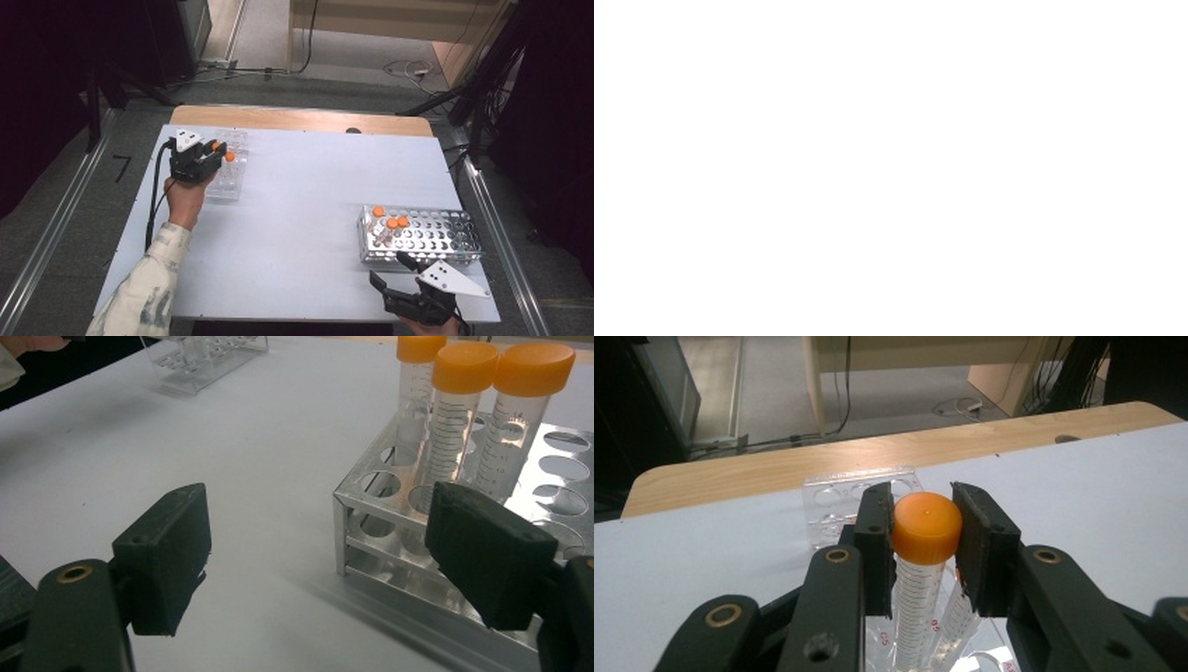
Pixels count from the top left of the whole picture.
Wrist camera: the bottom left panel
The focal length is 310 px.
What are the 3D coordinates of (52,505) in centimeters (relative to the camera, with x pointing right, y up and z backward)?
(-22.5, -0.1, -27.8)

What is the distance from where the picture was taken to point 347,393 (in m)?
0.360

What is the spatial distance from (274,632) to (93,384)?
0.492 meters

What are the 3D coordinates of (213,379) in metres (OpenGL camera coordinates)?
(-0.115, 0.174, -0.421)

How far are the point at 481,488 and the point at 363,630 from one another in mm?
98

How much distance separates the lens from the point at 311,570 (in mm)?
203

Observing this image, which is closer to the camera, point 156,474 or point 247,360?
point 156,474

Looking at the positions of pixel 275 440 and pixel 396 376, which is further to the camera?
pixel 396 376

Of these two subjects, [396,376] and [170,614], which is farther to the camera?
[396,376]

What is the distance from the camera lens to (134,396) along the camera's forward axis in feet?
1.373

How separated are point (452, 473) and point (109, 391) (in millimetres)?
480

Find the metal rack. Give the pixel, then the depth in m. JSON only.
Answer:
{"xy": [392, 539], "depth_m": 0.160}

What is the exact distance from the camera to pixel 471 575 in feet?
0.268

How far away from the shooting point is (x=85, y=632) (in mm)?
50

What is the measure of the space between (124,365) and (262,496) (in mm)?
427

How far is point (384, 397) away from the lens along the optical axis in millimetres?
344

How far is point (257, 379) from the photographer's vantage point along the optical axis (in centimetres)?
41.5

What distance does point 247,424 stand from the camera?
337 millimetres
